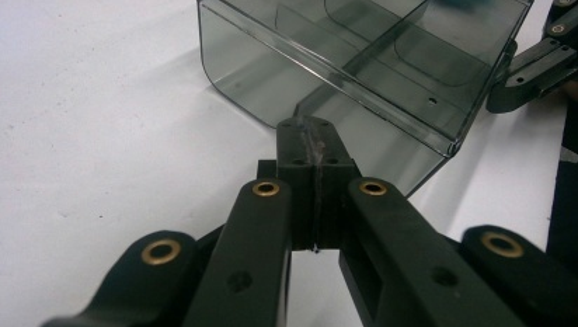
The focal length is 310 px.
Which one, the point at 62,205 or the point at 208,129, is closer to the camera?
the point at 62,205

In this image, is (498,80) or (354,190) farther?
(498,80)

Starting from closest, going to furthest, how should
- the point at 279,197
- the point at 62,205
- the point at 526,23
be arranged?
the point at 279,197 < the point at 62,205 < the point at 526,23

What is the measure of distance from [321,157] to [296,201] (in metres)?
0.01

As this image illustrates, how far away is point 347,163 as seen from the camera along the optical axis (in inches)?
3.38

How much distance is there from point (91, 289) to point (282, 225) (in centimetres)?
7.7

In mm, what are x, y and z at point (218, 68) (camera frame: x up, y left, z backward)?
(48, 35, -152)

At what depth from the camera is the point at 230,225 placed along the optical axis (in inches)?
2.57

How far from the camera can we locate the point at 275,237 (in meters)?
0.06

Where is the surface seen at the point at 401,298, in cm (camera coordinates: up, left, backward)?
(-2.4, -2.0, -5.3)

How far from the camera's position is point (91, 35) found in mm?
169

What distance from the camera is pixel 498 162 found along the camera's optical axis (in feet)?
0.57

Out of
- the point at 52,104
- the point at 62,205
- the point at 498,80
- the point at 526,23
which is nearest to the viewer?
the point at 62,205

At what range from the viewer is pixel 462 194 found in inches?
6.11

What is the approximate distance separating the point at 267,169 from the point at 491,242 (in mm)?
60

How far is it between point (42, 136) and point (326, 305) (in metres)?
0.14

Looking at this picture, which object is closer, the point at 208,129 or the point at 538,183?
the point at 208,129

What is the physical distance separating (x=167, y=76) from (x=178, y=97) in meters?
0.02

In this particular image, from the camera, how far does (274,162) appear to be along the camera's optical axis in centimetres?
9.7

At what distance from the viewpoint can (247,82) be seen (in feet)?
0.48

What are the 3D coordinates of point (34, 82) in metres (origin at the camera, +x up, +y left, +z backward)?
(0.039, 0.121, -0.143)

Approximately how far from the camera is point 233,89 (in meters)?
0.15

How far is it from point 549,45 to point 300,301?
176mm
